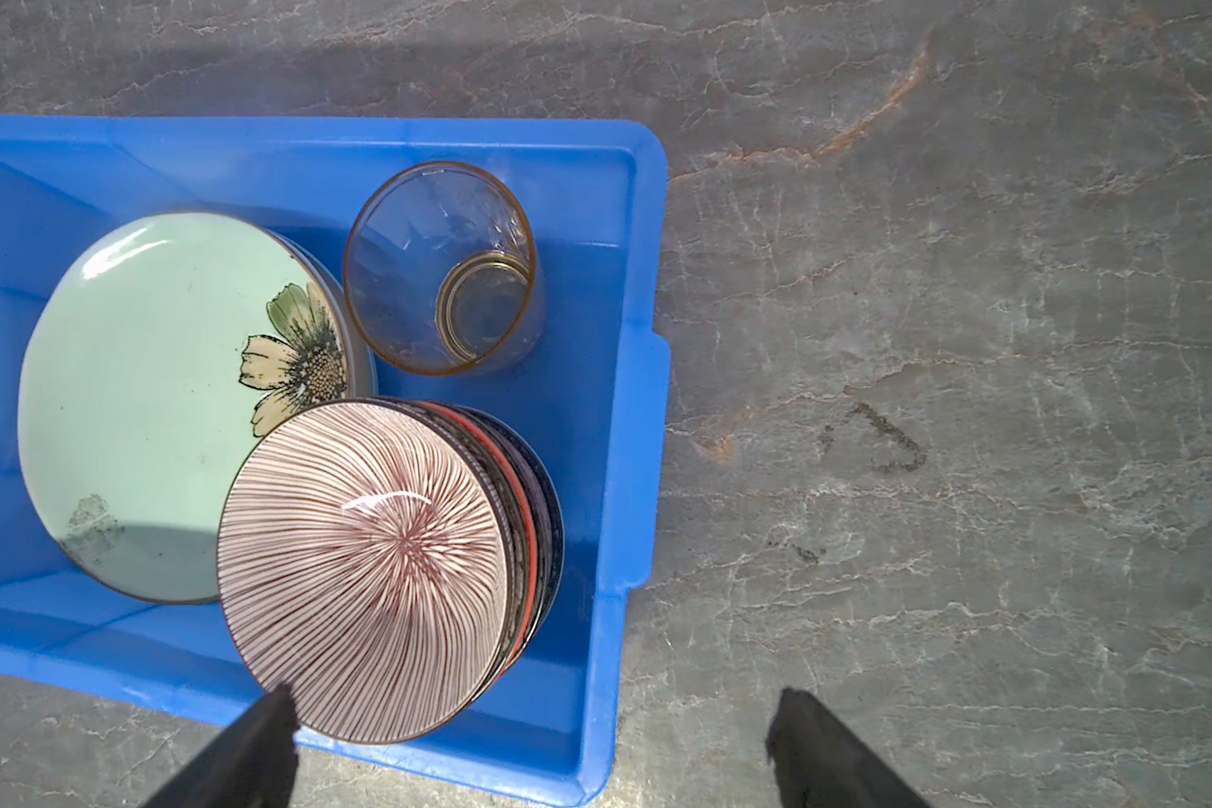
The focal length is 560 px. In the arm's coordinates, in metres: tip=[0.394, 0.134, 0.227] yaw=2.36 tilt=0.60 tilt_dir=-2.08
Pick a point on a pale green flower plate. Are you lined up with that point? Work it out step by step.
Pale green flower plate: at (194, 334)
Where the gripper would land if lowered straight down: (584, 585)
Error right in the image ≈ -0.225 m
Error up in the image ≈ 0.113 m
Image right, in the arm's axes = (cos(yaw), sin(yaw)) = (cos(2.36), sin(2.36)) = (-0.710, 0.704)
Image up, in the arm's axes = (-sin(yaw), cos(yaw)) = (-0.704, -0.710)
Move = error right × image right + error up × image up = -0.225 × (-0.710, 0.704) + 0.113 × (-0.704, -0.710) = (0.080, -0.239) m
Target = tip + move = (0.394, 0.134) + (0.080, -0.239) = (0.474, -0.105) m
Distance to move = √(0.080² + (-0.239)²) = 0.252 m
Lined up (within 0.02 m)? 0.252 ≥ 0.02, so no
